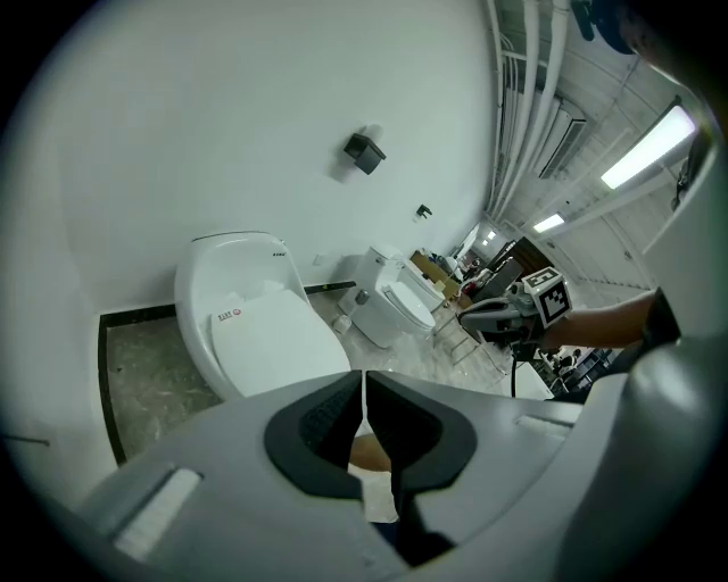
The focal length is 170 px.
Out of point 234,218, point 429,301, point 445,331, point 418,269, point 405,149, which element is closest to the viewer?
point 234,218

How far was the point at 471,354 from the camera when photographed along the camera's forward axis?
7.913 feet

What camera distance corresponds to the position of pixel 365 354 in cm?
124.9

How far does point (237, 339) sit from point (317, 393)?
0.447 m

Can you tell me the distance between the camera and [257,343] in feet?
1.370

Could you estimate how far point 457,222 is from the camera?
118.24 inches

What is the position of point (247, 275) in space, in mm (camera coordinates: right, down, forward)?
(-380, -41, 501)

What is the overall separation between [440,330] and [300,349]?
2137mm

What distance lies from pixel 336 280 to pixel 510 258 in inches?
207.97

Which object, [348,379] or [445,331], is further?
[445,331]

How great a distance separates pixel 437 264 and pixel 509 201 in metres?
2.550

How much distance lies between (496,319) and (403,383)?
0.875 feet

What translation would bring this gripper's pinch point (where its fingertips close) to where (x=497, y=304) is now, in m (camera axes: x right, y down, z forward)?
(0.254, -0.022, 0.175)

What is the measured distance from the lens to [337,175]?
0.786 metres

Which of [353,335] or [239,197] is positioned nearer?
[239,197]

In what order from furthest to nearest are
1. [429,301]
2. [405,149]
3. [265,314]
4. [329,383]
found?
[429,301]
[405,149]
[265,314]
[329,383]

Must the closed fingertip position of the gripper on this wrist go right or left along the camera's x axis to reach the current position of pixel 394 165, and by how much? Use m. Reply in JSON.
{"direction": "right", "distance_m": 0.193}

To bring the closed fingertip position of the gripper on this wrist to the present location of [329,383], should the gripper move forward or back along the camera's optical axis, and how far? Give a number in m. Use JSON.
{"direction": "back", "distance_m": 0.023}

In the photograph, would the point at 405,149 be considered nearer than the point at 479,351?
Yes

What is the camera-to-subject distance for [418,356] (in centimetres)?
158.3

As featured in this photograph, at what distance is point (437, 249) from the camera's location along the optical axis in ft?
10.995

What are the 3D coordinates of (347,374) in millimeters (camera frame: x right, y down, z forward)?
(-10, 54, 99)

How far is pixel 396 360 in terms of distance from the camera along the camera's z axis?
4.505 feet

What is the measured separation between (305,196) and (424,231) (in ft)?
6.095

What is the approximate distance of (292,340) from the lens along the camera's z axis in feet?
1.639

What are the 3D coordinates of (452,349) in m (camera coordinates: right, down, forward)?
(1.208, 0.841, 2.118)

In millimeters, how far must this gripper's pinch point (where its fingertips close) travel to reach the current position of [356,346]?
1218
